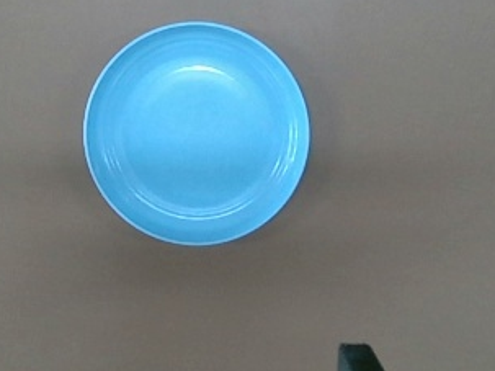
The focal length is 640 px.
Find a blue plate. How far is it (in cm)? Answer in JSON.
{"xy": [196, 133], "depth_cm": 56.8}
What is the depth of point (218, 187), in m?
0.572
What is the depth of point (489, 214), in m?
0.575
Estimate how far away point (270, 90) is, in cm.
55.8
